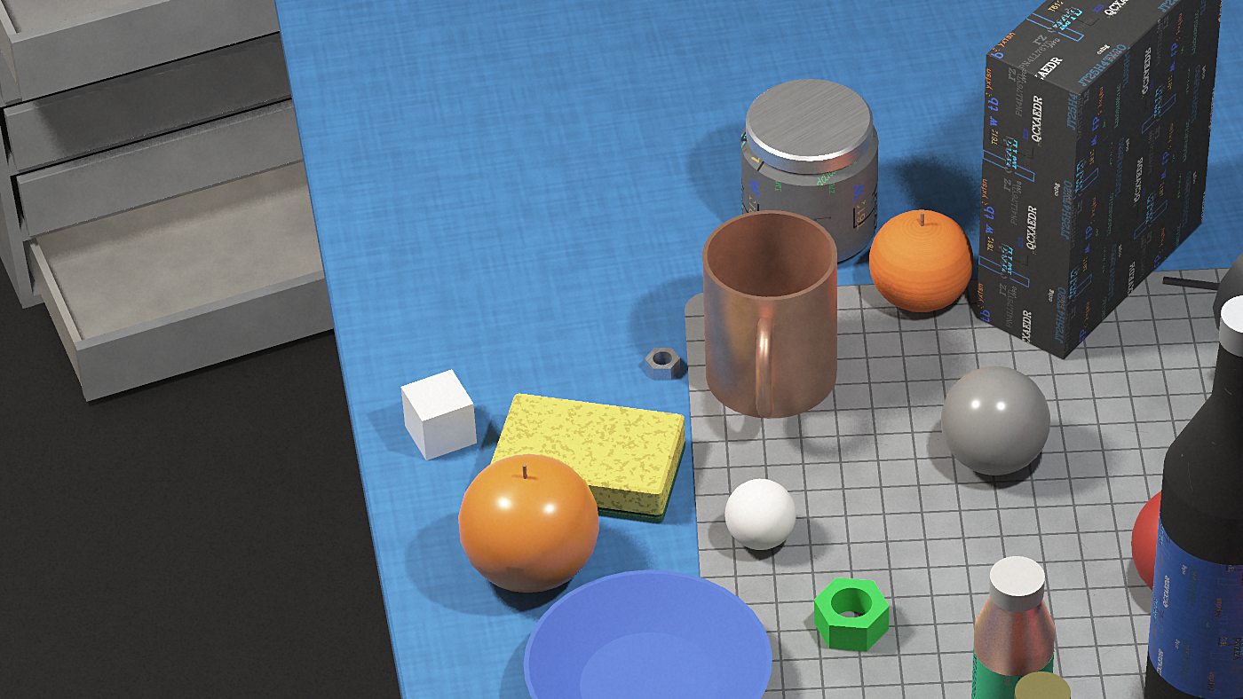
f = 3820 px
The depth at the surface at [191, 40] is 3.48 m.
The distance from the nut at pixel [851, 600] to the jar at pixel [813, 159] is 0.32 m.
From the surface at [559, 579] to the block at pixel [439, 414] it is 0.16 m.
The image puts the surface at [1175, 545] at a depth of 2.09 m.
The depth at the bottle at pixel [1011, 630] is 2.10 m.
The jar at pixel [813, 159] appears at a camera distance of 2.43 m.
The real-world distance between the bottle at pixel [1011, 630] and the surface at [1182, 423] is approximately 0.33 m.
